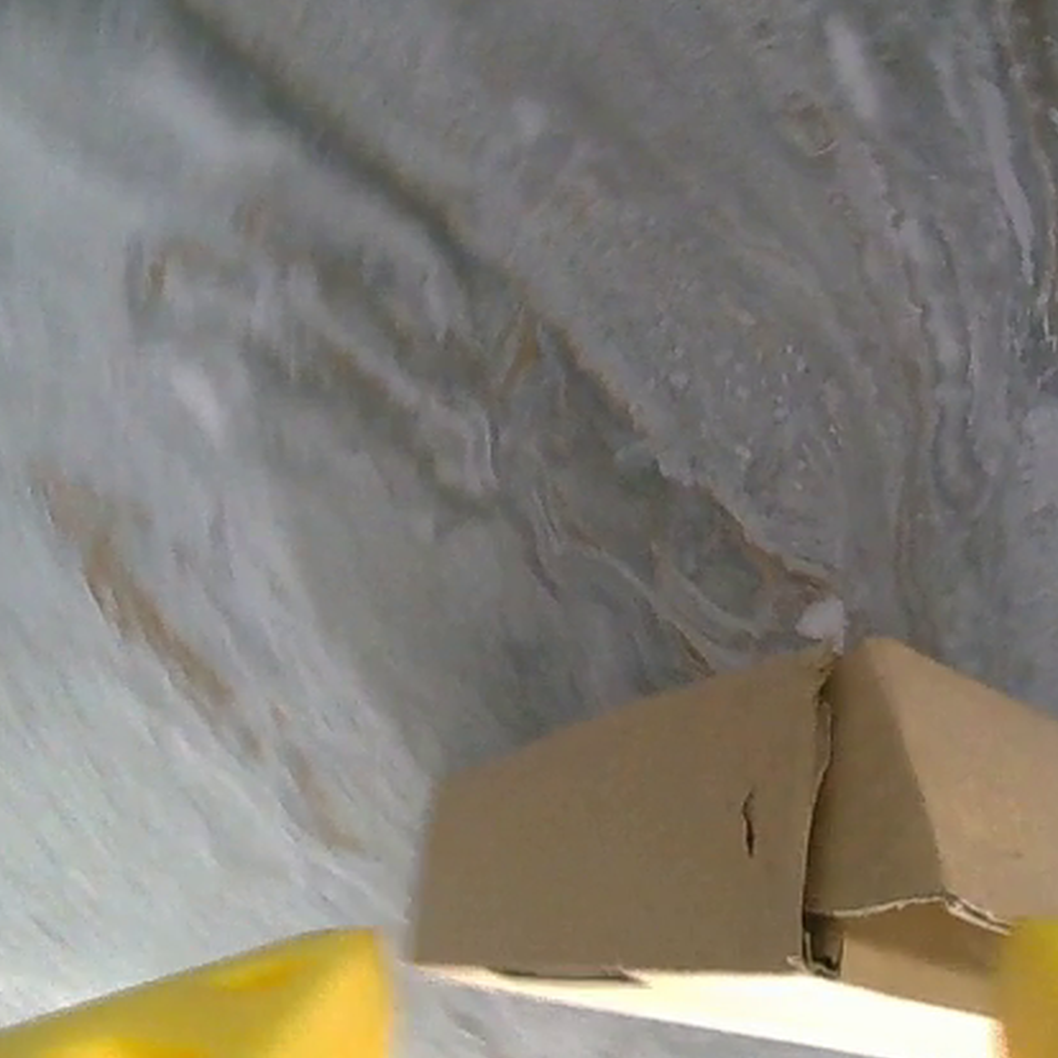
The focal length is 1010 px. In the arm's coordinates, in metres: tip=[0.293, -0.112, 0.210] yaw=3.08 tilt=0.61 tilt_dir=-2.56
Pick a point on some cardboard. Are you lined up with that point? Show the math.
Cardboard: at (793, 847)
Where the gripper would land if lowered straight down: (325, 674)
Error right in the picture ≈ 0.044 m
Error up in the picture ≈ -0.009 m
Picture right, in the arm's axes = (cos(yaw), sin(yaw)) = (cos(3.08), sin(3.08)) = (-0.998, 0.062)
Picture up, in the arm's axes = (-sin(yaw), cos(yaw)) = (-0.062, -0.998)
Move = error right × picture right + error up × picture up = 0.044 × (-0.998, 0.062) + (-0.009) × (-0.062, -0.998) = (-0.043, 0.012) m
Goal = tip + move = (0.293, -0.112) + (-0.043, 0.012) = (0.250, -0.100) m
Distance to move = √((-0.043)² + 0.012²) = 0.045 m
Lined up (within 0.02 m)? 0.045 ≥ 0.02, so no
